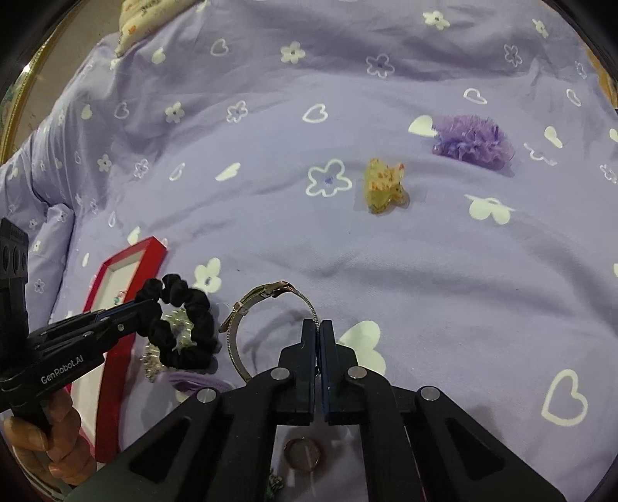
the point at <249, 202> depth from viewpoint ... 231 mm.
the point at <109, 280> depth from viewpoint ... 313 mm.
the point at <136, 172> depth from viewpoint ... 375 mm.
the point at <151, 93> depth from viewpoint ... 297 mm.
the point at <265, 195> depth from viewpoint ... 228 mm.
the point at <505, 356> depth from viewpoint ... 93 mm.
